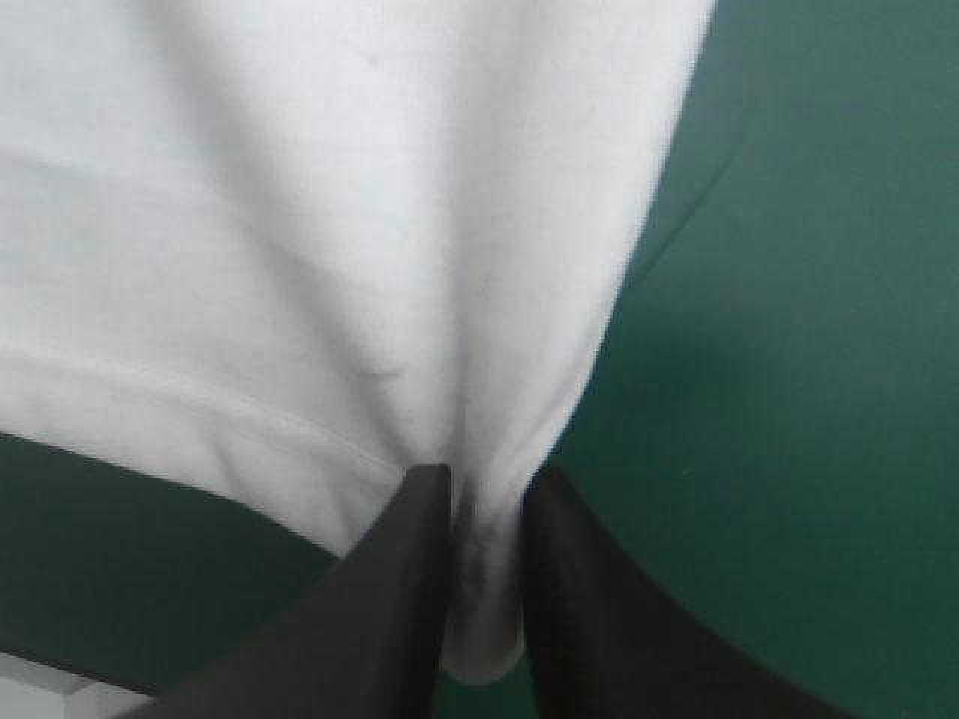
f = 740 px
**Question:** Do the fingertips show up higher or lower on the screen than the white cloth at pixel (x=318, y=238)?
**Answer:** lower

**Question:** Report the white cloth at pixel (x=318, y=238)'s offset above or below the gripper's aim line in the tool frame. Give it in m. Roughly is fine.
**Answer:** 0.04 meters up

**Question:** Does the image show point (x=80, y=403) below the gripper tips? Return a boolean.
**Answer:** false

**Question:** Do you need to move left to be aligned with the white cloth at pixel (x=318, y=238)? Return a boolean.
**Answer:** true

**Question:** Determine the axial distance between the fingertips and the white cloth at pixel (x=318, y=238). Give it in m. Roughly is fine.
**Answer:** ~0.03 meters

